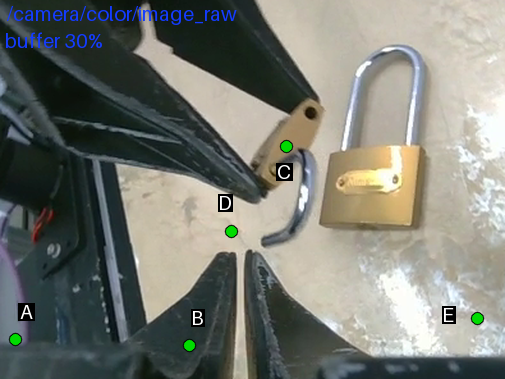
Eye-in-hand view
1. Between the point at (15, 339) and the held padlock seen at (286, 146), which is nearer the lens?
The held padlock seen at (286, 146).
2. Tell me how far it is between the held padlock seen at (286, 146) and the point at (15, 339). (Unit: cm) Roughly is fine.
roughly 43 centimetres
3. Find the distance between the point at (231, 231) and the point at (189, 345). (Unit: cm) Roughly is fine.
Around 28 centimetres.
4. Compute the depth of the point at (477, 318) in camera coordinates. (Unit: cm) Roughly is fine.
It's about 24 centimetres away.
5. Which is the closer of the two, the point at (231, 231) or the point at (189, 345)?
The point at (189, 345) is in front.
